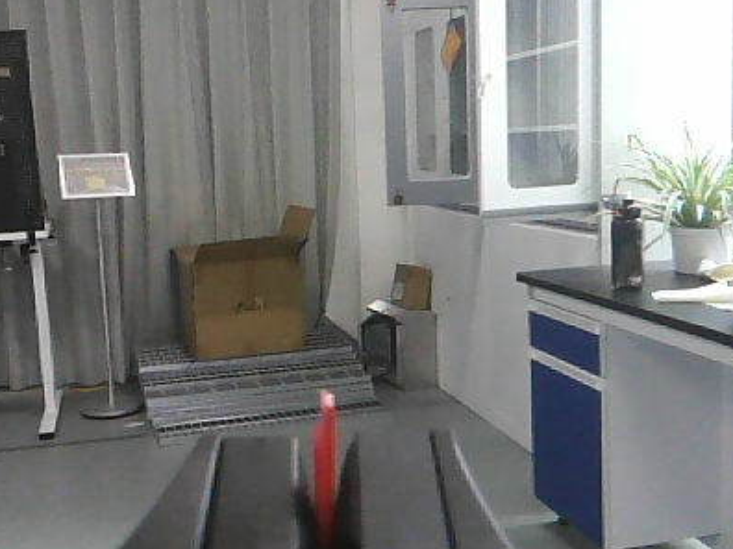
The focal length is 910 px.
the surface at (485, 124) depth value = 2.63 m
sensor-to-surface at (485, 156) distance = 2.64 m
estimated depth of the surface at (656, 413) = 2.37 m
